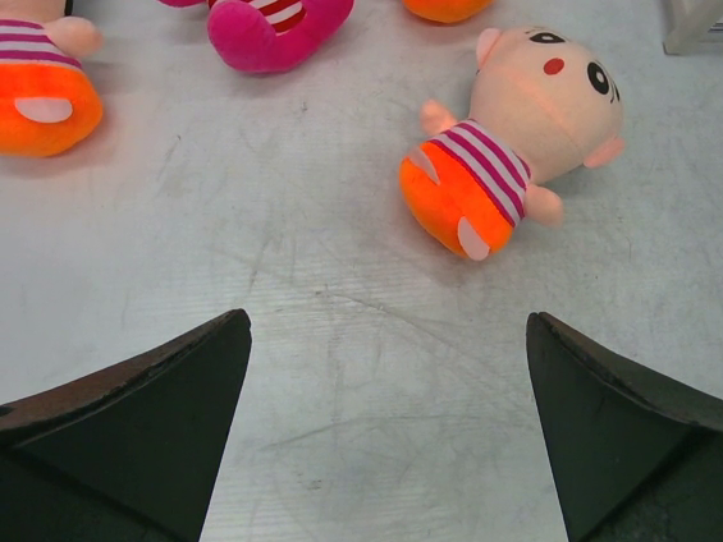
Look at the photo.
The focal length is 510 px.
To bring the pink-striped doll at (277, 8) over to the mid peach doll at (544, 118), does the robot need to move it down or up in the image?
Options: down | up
down
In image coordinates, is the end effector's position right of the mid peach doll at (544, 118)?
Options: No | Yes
No
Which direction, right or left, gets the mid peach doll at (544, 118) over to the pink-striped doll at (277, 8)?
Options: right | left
left
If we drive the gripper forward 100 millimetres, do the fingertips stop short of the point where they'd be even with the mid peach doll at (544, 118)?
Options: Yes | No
Yes
